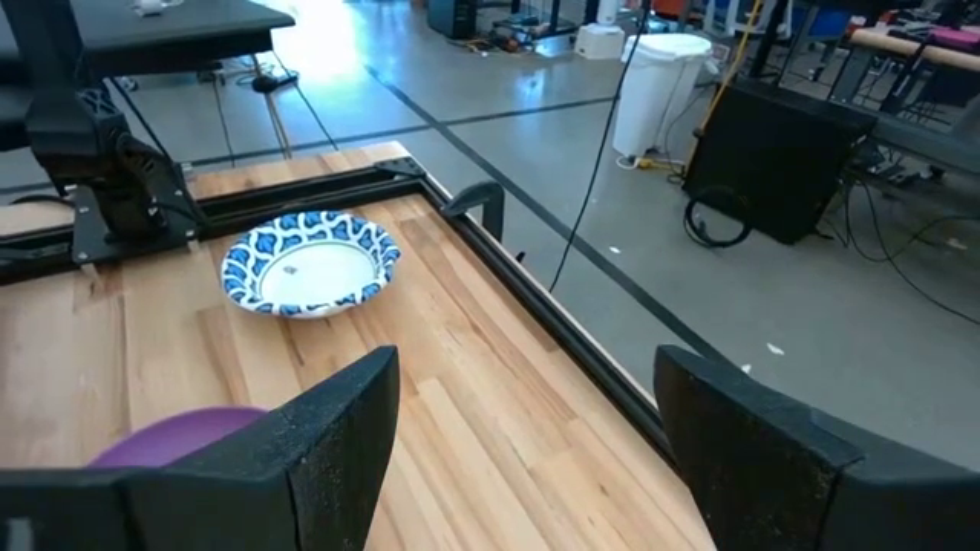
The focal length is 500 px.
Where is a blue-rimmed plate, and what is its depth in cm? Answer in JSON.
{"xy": [308, 265], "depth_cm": 59.1}
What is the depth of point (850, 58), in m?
2.10
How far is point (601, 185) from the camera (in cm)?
254.9
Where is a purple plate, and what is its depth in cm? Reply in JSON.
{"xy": [178, 435], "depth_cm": 39.4}
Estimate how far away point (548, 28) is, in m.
4.47
